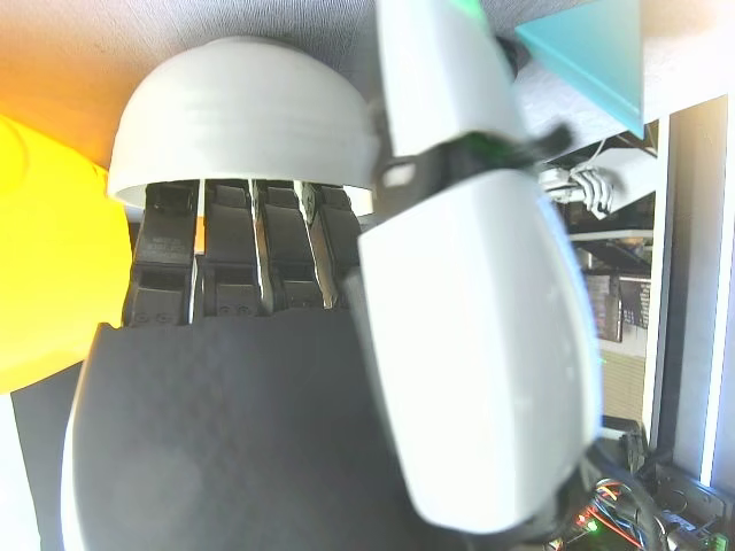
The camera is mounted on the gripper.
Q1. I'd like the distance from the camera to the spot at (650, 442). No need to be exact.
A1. 0.45 meters from the camera.

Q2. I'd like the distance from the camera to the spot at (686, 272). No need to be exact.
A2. 0.41 meters from the camera.

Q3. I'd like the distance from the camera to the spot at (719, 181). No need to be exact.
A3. 0.37 meters from the camera.

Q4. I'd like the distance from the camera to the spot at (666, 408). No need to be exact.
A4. 0.43 meters from the camera.

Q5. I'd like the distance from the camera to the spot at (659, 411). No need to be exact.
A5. 0.44 meters from the camera.

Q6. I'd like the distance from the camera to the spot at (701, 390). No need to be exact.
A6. 0.39 meters from the camera.

